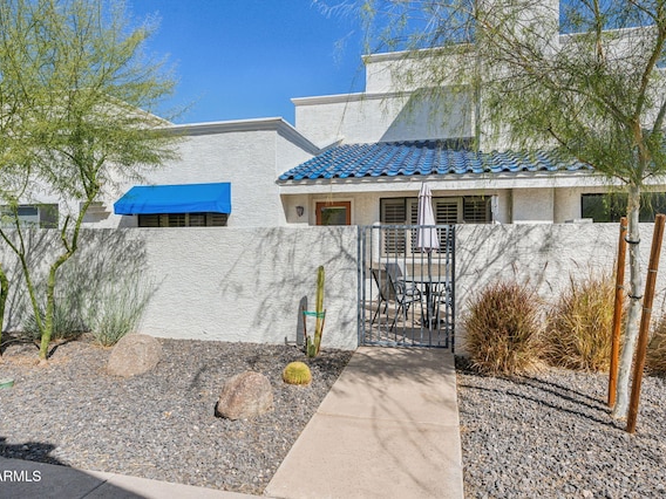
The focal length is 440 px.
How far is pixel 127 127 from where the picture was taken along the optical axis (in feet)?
24.1

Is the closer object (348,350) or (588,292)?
(588,292)

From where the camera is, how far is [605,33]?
468cm

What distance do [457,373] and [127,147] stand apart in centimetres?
646

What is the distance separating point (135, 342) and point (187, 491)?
3767 mm

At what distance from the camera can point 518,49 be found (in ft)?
16.0

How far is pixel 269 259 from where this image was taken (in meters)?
8.45

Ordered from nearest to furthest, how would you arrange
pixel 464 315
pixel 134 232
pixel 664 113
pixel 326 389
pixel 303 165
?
pixel 664 113
pixel 326 389
pixel 464 315
pixel 134 232
pixel 303 165

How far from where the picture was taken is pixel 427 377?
21.2 feet

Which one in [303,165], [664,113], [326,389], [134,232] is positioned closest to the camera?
[664,113]

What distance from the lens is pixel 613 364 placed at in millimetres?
5145

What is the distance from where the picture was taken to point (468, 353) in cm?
724

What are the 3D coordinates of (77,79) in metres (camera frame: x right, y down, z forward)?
(-3.85, -2.57, 6.67)

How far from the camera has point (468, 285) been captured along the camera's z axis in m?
7.38

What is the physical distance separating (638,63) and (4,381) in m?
8.89

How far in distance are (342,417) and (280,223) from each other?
7.81 meters

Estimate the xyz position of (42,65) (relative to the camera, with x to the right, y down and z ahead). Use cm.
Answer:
(-432, -275, 658)

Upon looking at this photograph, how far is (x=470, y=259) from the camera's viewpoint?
738 centimetres

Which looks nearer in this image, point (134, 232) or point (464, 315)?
point (464, 315)

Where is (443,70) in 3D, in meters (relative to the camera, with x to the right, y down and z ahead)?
(1.33, -2.15, 5.32)

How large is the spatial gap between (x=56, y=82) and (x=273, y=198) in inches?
245

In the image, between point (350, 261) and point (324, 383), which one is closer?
point (324, 383)

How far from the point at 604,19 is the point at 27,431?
24.9 feet
